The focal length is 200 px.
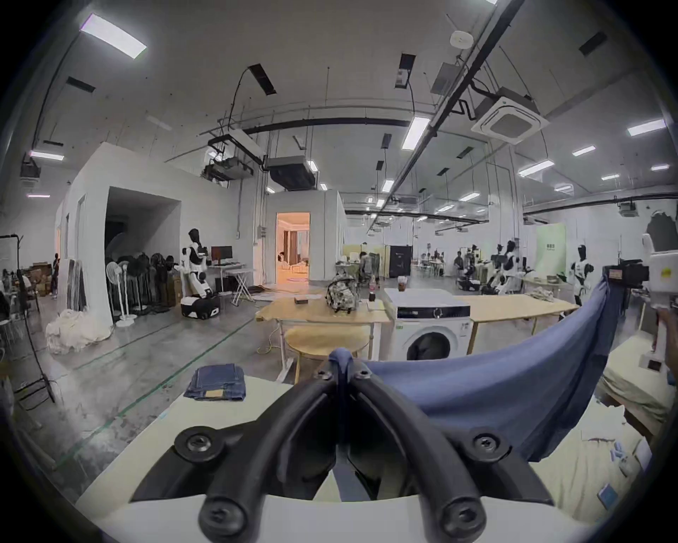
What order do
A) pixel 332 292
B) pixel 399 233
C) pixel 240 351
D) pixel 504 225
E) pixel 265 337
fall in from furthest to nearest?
pixel 399 233 > pixel 504 225 > pixel 265 337 > pixel 240 351 > pixel 332 292

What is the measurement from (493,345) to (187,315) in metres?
4.947

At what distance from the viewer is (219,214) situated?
500.3 centimetres

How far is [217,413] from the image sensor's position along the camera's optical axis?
22.28 inches

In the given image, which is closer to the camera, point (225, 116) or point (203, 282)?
point (203, 282)

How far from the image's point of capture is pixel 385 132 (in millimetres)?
5710

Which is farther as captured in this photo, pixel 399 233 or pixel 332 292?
pixel 399 233

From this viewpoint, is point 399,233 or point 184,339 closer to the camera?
point 184,339

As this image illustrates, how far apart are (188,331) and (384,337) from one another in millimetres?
2856

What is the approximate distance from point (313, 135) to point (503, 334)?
25.461 ft

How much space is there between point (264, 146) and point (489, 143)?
297.79 inches

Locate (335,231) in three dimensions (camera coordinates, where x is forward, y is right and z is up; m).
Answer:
(6.245, -0.105, 1.285)

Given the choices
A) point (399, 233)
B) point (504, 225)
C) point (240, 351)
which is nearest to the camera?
point (240, 351)

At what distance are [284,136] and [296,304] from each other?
22.555ft

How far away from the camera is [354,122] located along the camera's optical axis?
3341 millimetres

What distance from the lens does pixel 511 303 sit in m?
1.573

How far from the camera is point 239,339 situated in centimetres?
247.4

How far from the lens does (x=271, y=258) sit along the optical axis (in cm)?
635.7

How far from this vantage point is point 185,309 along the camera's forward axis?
282.7cm

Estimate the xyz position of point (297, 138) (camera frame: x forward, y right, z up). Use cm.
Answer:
(618.7, -151.9, 486.1)

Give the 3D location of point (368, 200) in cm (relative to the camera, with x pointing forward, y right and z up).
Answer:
(810.9, 124.4, 300.7)

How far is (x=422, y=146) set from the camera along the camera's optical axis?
3.792 metres

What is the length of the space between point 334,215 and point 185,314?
16.070 feet
